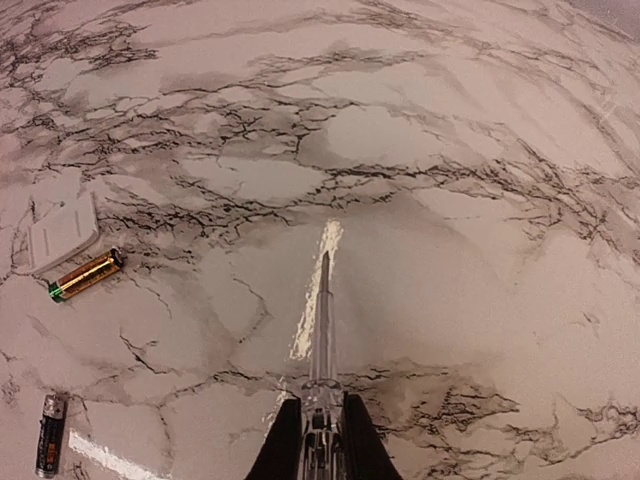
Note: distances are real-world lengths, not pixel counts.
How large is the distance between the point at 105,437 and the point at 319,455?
108mm

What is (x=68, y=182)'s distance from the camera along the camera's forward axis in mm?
168

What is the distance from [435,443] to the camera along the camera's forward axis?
0.120m

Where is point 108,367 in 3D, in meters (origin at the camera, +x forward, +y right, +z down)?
(0.130, -0.092, 0.059)

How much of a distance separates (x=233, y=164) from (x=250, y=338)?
0.288 feet

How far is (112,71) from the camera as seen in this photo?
20.8 cm

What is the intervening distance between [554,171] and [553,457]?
16.3cm

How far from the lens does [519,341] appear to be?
0.137m

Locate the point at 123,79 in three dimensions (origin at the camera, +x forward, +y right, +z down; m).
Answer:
(0.203, -0.135, -0.113)

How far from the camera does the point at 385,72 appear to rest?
0.667 ft

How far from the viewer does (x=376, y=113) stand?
0.616 feet

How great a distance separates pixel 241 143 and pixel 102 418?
154 mm

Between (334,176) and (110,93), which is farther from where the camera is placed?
(110,93)

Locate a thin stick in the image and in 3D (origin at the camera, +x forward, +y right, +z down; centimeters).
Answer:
[322, 311], at (14.2, 0.4, 3.1)

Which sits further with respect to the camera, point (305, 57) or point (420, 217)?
point (305, 57)

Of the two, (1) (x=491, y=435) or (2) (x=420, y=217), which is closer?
(1) (x=491, y=435)

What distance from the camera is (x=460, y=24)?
0.778ft

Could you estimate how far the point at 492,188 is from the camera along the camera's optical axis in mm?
170
